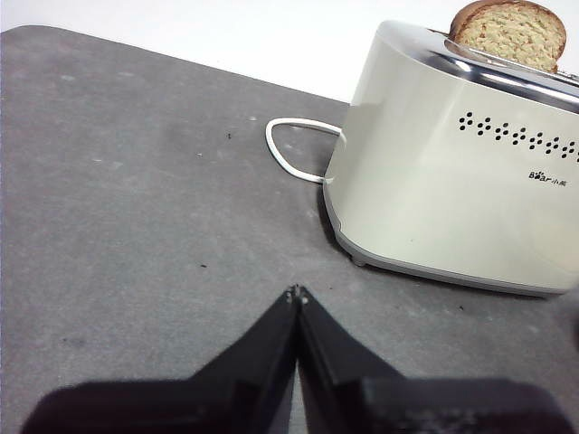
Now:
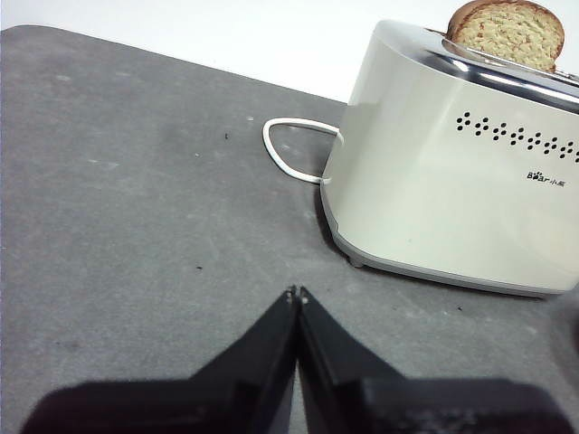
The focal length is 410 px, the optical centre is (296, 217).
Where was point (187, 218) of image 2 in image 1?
[191, 217]
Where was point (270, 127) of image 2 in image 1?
[273, 126]
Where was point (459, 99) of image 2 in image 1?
[461, 100]
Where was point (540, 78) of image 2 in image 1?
[542, 78]
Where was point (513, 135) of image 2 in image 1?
[515, 135]
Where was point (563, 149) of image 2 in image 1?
[564, 149]
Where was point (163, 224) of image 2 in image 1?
[167, 223]
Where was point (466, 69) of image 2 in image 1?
[468, 69]
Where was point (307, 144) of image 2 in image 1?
[309, 144]
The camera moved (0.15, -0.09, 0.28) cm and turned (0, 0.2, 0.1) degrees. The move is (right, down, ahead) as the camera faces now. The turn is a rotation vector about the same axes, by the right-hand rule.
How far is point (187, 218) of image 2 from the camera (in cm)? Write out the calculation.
In image 1: (191, 217)
Lens distortion: small
Corrected for the turn = (191, 217) rotated by (0, -0.2, -0.1) degrees = (189, 217)
Parallax in x = 189 − 187 = 2 px, too small to triangulate
Depth by eye ≈ 35.1 cm
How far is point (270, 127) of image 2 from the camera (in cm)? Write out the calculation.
In image 1: (273, 126)
Lens distortion: small
Corrected for the turn = (273, 126) rotated by (0, -0.2, -0.1) degrees = (271, 126)
Parallax in x = 271 − 270 = 1 px, too small to triangulate
Depth by eye ≈ 57.0 cm
